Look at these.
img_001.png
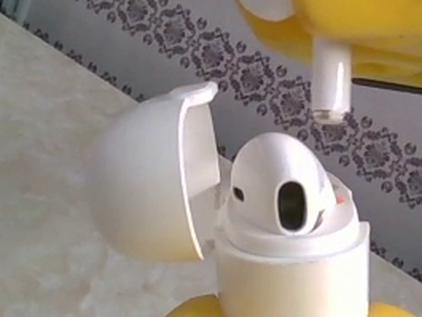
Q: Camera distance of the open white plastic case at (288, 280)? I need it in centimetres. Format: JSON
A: {"result_cm": 7.6}
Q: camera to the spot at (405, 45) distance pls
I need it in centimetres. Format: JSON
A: {"result_cm": 9.5}
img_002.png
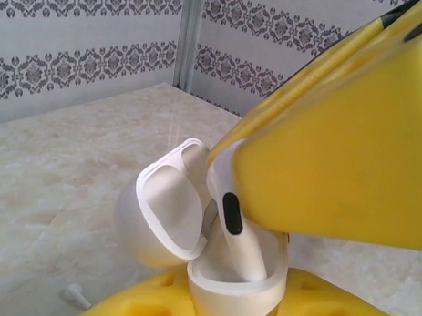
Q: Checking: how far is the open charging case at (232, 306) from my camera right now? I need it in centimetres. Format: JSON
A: {"result_cm": 7.3}
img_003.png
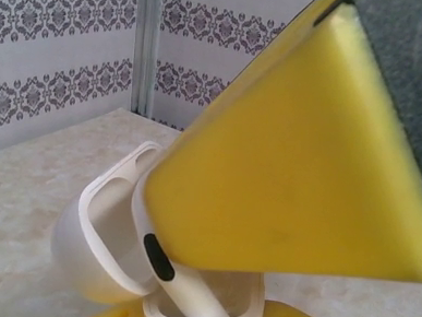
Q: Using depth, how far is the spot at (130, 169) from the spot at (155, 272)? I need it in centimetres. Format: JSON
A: {"result_cm": 3.1}
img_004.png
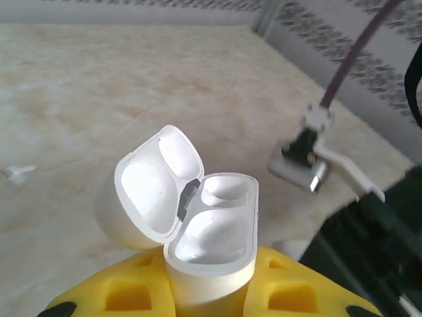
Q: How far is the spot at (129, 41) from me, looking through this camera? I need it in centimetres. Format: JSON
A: {"result_cm": 61.3}
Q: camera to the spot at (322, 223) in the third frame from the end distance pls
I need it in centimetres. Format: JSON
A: {"result_cm": 6.0}
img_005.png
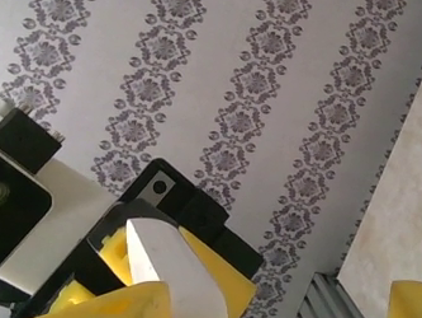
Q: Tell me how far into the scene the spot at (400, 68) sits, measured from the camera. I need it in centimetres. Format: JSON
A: {"result_cm": 71.5}
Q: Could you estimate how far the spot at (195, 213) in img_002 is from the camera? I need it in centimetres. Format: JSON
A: {"result_cm": 9.7}
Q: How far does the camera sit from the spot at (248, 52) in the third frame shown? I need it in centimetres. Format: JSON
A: {"result_cm": 83.0}
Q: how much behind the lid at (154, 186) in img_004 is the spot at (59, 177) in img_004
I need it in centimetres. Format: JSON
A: {"result_cm": 27.4}
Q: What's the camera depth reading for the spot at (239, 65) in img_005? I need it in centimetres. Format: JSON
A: {"result_cm": 69.0}
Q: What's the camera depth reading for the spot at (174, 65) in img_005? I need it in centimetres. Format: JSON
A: {"result_cm": 68.0}
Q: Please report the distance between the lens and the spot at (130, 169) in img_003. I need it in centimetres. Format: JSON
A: {"result_cm": 9.4}
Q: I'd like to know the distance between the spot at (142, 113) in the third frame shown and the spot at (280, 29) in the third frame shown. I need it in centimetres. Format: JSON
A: {"result_cm": 37.4}
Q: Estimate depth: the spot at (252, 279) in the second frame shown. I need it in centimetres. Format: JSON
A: {"result_cm": 7.5}
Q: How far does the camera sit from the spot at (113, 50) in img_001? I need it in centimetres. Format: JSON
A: {"result_cm": 84.9}
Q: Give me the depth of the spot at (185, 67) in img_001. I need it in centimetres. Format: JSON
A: {"result_cm": 80.8}
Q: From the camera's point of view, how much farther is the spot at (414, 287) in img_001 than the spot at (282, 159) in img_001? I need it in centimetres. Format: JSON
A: {"result_cm": 57.5}
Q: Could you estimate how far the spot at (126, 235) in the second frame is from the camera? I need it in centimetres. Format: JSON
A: {"result_cm": 8.4}
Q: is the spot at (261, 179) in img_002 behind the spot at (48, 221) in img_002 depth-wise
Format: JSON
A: {"result": false}
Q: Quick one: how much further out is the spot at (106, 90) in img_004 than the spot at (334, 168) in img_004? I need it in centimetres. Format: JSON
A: {"result_cm": 26.6}
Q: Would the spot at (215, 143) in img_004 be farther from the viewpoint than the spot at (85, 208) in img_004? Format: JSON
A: {"result": true}
